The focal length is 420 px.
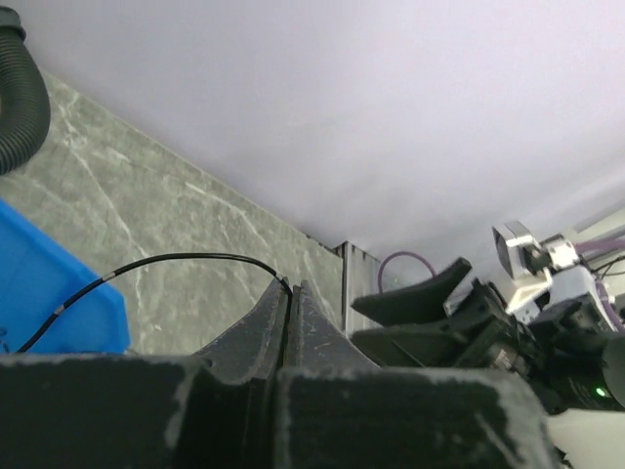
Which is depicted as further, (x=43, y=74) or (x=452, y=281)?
(x=43, y=74)

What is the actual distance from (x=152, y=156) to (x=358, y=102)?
0.295 metres

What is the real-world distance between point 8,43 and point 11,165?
151 millimetres

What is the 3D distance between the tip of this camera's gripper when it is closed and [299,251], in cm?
55.1

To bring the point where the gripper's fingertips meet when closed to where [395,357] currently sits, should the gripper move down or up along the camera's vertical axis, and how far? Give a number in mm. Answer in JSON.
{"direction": "down", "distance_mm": 88}

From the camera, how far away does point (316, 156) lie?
2.135 feet

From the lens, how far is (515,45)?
1.681 ft

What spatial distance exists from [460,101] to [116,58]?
1.515ft

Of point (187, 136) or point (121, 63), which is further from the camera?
point (187, 136)

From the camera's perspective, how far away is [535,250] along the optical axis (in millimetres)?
343

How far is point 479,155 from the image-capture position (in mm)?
641

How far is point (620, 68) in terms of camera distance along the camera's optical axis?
0.545m

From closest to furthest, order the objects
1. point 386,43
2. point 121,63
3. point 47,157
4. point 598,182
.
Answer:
point 47,157 → point 386,43 → point 121,63 → point 598,182

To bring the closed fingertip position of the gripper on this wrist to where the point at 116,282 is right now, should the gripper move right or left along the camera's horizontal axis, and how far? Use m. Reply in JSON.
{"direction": "left", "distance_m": 0.210}

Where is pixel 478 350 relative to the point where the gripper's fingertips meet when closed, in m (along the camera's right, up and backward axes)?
(0.140, -0.075, -0.189)

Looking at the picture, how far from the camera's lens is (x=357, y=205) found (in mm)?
730

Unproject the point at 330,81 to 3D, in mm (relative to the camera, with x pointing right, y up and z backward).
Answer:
(24, 202, -559)

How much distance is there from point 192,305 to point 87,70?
350 millimetres

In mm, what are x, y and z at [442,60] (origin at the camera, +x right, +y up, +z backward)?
(164, 219, -530)

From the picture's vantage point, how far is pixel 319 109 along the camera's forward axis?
0.591 meters

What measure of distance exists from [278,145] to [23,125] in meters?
0.322

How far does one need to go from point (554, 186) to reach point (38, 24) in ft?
2.577

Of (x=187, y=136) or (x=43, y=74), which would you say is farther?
(x=187, y=136)

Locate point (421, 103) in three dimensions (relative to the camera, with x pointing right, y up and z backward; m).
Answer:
(0.149, 0.179, -0.576)

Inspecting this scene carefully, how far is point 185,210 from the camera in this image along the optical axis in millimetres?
579

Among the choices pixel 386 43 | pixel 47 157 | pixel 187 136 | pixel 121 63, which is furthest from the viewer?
pixel 187 136

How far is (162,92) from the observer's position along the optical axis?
0.583m
